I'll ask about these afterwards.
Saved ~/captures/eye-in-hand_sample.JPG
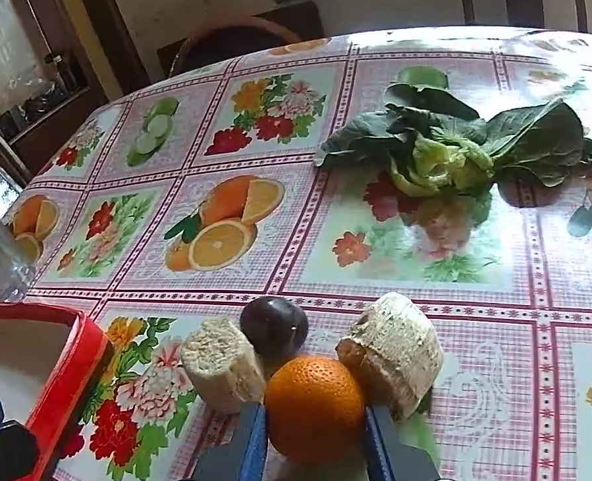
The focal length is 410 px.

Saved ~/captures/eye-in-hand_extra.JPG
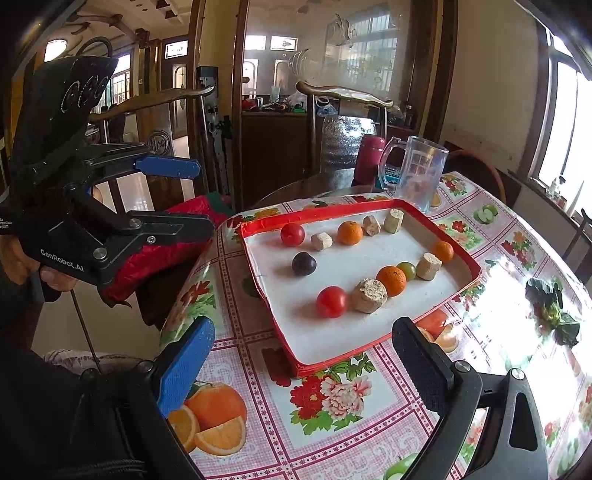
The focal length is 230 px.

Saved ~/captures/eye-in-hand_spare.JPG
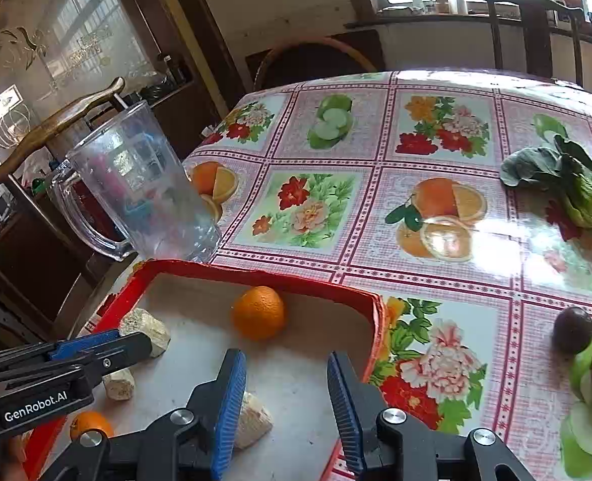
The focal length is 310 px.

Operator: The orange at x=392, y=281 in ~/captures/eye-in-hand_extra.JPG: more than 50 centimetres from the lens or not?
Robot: No.
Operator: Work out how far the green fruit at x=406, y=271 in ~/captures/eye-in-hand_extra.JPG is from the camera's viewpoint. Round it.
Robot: The green fruit at x=406, y=271 in ~/captures/eye-in-hand_extra.JPG sits about 25 centimetres away.
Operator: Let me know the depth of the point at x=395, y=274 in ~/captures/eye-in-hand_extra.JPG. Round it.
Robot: 23 centimetres from the camera.
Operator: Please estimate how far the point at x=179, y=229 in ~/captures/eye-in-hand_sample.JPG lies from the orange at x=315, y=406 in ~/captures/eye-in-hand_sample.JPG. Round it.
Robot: I'd say 19 centimetres.
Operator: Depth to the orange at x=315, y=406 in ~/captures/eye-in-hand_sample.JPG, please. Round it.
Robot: 11 centimetres, roughly.
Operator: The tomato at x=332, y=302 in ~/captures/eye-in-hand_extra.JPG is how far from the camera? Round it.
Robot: I'd estimate 21 centimetres.
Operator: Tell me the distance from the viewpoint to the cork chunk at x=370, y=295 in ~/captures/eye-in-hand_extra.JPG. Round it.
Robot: Approximately 21 centimetres.
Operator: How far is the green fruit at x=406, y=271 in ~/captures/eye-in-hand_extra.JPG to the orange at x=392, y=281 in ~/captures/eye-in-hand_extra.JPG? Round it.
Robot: roughly 4 centimetres
